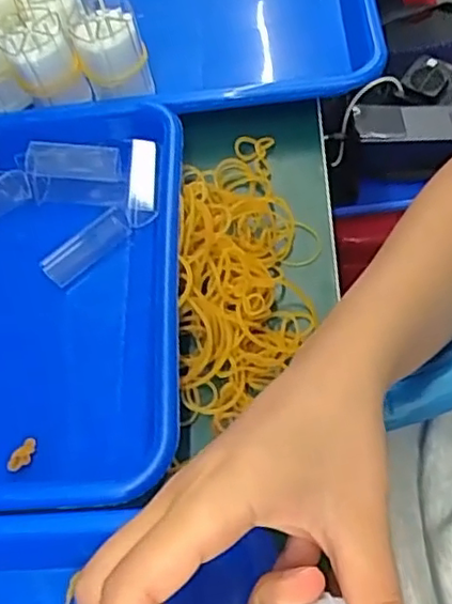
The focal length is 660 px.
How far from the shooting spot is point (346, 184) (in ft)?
2.417

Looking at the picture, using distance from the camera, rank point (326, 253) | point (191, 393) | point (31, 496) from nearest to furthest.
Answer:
point (31, 496) < point (191, 393) < point (326, 253)

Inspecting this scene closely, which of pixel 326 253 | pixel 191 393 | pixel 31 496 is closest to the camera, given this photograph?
pixel 31 496

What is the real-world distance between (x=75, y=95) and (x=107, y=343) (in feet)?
0.572

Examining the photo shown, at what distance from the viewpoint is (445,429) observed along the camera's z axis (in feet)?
1.277

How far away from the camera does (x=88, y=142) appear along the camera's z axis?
0.416 m

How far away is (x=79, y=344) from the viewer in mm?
374

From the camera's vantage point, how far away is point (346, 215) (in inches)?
27.74

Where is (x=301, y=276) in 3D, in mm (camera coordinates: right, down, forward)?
(44, -14, 377)

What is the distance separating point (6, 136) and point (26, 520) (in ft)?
0.793

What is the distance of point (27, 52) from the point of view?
1.359ft

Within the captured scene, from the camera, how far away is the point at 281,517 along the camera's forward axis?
0.704 feet

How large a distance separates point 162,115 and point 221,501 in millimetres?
265

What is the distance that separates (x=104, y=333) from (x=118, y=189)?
91 millimetres

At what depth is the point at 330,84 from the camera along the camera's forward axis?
1.378 ft

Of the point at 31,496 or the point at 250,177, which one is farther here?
the point at 250,177

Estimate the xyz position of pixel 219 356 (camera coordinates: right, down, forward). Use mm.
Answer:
(-3, 28, 339)

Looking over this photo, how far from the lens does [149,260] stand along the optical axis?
39.0 cm

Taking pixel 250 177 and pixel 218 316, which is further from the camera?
pixel 250 177

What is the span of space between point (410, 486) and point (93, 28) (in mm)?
353

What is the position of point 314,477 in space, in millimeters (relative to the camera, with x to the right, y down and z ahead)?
(30, 60, 220)

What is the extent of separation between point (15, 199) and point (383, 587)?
313 mm
